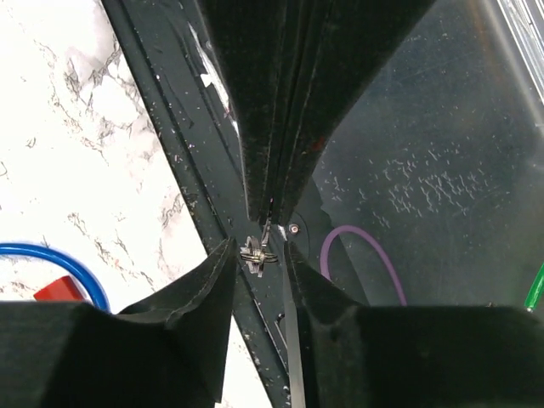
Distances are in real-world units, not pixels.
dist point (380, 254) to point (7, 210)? ~41.9 cm
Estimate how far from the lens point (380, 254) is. ~41.5 cm
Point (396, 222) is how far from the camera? ~42.5 cm
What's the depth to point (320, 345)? ~5.0 cm
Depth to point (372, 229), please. ~41.8 cm
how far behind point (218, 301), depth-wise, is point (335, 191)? ~29.7 cm
